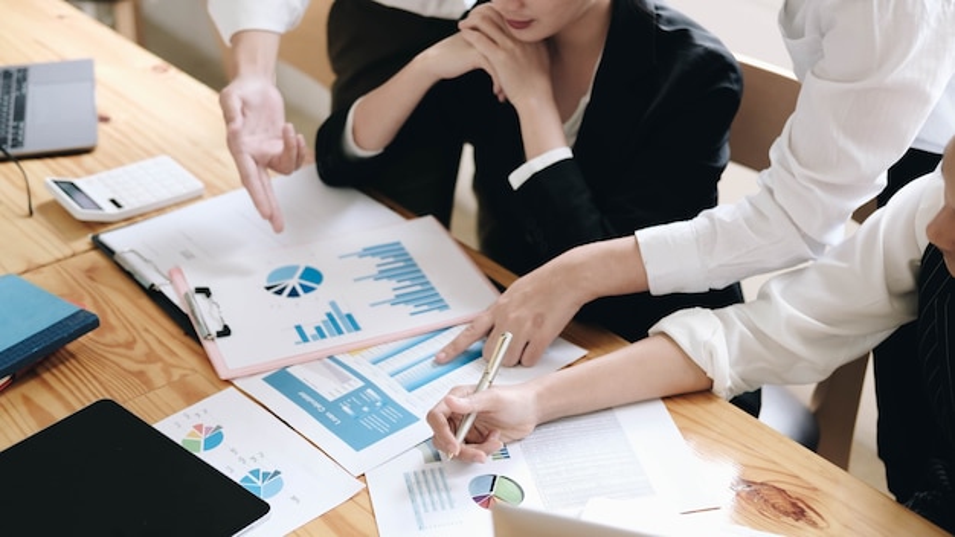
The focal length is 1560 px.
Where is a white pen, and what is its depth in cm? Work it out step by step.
Location: (484, 383)
Edge pixels: (450, 458), (508, 333)
Apparent size = √((508 - 450)² + (458 - 333)²) = 138 px
Actual size ≈ 11.8 cm
Distance = focal length × actual size / apparent size = 1560 × 11.8 / 138 = 133.4 cm
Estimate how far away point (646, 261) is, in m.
1.432
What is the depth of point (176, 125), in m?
1.749
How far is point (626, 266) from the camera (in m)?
1.440
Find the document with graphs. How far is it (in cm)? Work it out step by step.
Location: (382, 392)
Edge pixels: (275, 414), (583, 353)
Apparent size = √((583 - 275)² + (414 - 353)²) = 314 px
Actual size ≈ 27.2 cm
Distance = focal length × actual size / apparent size = 1560 × 27.2 / 314 = 135.1 cm
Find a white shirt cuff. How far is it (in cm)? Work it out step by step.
Location: (672, 258)
Edge pixels: (655, 226), (688, 292)
Apparent size = √((688 - 655)² + (292 - 226)²) = 74 px
Actual size ≈ 6.7 cm
Distance = focal length × actual size / apparent size = 1560 × 6.7 / 74 = 141.2 cm
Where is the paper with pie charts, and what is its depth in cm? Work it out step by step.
Location: (328, 296)
Edge pixels: (191, 318), (481, 272)
Apparent size = √((481 - 191)² + (318 - 272)²) = 294 px
Actual size ≈ 27.6 cm
Distance = focal length × actual size / apparent size = 1560 × 27.6 / 294 = 146.4 cm
